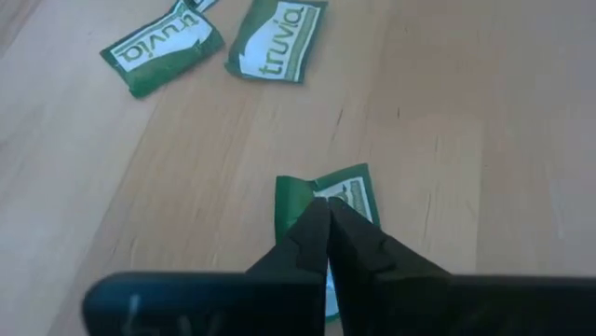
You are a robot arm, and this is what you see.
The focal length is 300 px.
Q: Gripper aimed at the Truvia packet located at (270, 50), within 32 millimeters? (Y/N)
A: N
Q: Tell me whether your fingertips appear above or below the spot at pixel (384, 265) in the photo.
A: above
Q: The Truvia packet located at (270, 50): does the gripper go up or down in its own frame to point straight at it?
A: up
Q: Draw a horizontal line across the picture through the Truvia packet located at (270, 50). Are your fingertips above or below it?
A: below
